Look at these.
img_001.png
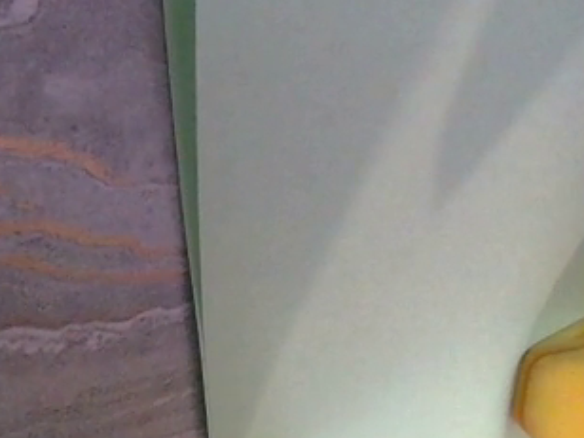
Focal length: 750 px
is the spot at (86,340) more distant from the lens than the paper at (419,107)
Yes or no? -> No.
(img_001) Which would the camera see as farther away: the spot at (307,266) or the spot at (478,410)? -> spot at (478,410)
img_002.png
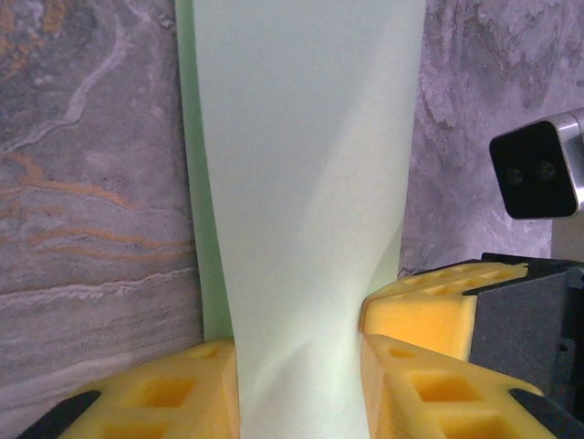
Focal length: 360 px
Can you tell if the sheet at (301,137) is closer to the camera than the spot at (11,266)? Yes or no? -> No.
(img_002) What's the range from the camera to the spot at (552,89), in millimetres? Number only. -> 335
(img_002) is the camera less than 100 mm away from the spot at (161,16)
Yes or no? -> Yes.
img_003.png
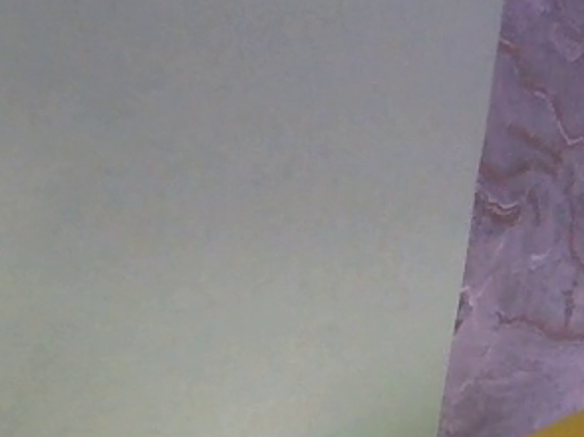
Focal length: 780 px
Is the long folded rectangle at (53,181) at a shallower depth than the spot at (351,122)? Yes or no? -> Yes.
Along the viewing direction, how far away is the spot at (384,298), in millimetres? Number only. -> 110
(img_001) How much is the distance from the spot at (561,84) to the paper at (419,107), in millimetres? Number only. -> 38
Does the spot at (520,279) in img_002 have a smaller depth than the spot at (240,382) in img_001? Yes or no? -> No.
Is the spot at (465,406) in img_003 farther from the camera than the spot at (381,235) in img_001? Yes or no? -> Yes.
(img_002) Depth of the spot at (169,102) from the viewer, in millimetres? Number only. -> 75
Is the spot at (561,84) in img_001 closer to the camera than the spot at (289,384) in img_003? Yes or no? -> No.
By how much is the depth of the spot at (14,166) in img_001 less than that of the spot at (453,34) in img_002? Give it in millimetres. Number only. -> 97
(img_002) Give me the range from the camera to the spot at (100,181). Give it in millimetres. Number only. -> 68
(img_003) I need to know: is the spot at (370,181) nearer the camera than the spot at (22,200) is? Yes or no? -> No.
